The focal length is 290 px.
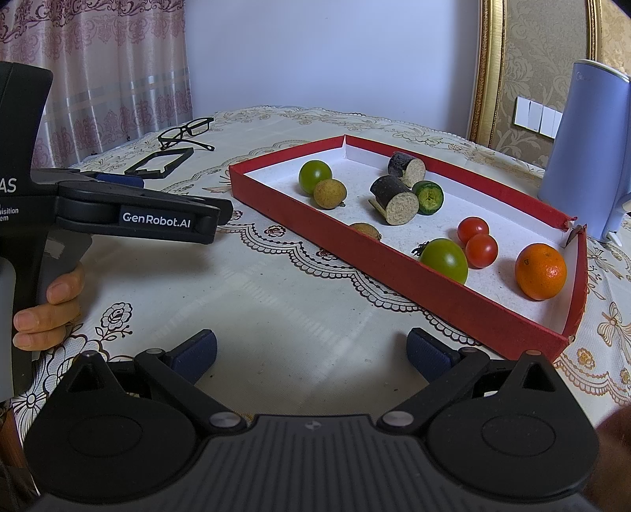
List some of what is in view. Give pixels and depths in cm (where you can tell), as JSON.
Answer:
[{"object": "tan round fruit", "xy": [329, 193], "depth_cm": 25.8}, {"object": "shallow red tray", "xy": [414, 276], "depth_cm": 16.5}, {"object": "green tomato", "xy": [314, 176], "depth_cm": 27.7}, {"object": "orange", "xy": [540, 271], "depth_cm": 16.0}, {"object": "blue kettle", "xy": [584, 150]}]

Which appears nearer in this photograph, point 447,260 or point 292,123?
point 447,260

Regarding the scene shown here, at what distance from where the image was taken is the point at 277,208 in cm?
24.3

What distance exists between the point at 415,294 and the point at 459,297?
0.100 feet

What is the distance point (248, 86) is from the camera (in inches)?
41.33

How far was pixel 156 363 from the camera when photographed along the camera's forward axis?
0.251 ft

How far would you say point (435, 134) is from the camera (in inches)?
22.31

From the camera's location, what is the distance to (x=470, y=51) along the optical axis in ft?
2.127

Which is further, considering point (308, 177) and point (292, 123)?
point (292, 123)

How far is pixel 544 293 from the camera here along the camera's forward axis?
0.527 feet

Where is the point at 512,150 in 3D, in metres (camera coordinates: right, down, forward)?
(0.611, -0.342, 0.694)

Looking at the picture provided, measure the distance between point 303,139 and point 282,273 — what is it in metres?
0.360

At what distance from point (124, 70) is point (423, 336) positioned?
4.585 ft

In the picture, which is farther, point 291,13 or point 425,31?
point 291,13

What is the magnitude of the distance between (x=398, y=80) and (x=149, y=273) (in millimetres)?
966

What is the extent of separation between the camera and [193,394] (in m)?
0.065

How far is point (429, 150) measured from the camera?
453 millimetres

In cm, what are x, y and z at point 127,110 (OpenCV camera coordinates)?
(-79.4, -66.0, 97.4)
